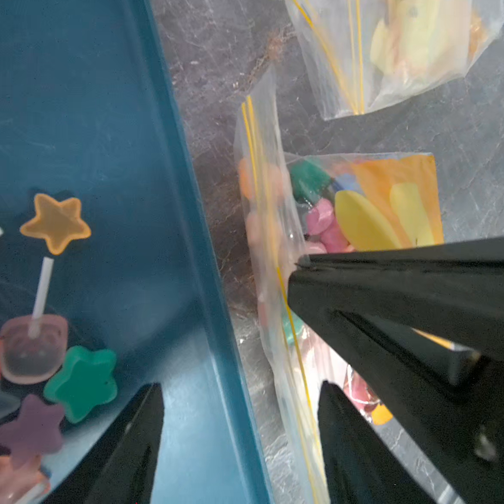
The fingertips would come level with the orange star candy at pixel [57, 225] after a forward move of 5.3cm.
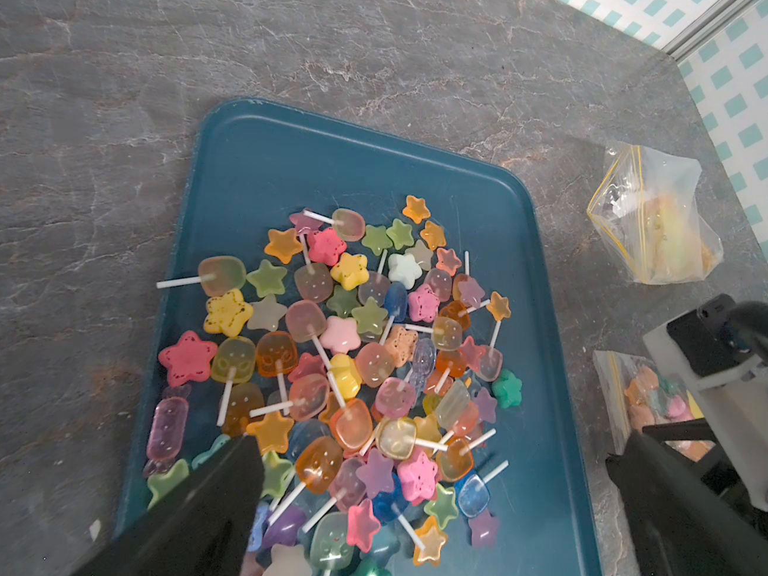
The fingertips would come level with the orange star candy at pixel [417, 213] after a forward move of 21.1cm.
